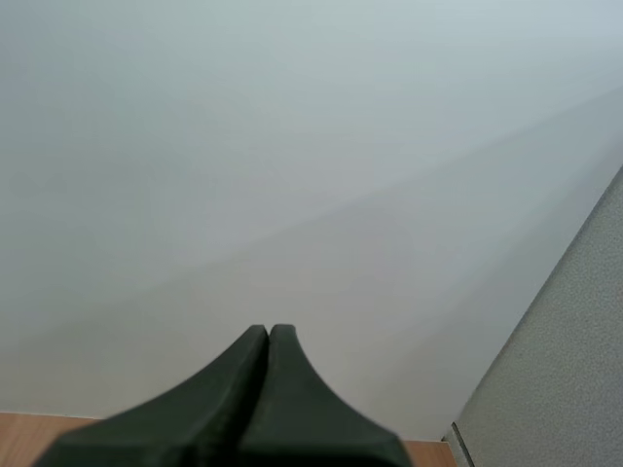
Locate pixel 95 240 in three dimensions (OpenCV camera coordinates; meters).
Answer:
(-0.234, 0.004, 0.402)

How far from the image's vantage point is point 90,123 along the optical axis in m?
0.339

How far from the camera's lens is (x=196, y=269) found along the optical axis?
432 millimetres

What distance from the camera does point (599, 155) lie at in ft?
1.326

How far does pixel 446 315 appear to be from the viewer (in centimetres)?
50.8

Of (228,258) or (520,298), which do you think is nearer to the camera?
(228,258)

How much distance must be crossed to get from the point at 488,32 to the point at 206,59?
24.7 centimetres

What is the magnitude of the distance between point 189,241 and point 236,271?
6.4cm

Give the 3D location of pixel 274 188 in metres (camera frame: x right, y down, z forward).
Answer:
(-0.040, -0.050, 0.389)

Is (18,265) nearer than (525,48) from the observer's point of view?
No

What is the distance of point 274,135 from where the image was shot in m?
0.360

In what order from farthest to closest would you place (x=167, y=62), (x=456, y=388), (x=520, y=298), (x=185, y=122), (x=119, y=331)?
(x=456, y=388) → (x=520, y=298) → (x=119, y=331) → (x=185, y=122) → (x=167, y=62)

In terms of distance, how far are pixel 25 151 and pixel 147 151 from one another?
110mm

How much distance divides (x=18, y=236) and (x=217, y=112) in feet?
0.832

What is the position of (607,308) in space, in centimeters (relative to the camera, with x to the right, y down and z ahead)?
(32.5, 7.9, 41.3)

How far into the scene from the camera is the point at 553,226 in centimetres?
44.7

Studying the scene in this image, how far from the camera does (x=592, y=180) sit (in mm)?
420

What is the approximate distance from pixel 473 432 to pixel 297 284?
402 millimetres

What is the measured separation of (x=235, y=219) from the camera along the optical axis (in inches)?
15.89

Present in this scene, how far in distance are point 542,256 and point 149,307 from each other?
1.608ft

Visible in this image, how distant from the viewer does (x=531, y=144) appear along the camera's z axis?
0.390 metres

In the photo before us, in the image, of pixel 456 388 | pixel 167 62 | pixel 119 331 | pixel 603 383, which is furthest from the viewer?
pixel 456 388

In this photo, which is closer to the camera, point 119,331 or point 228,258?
point 228,258
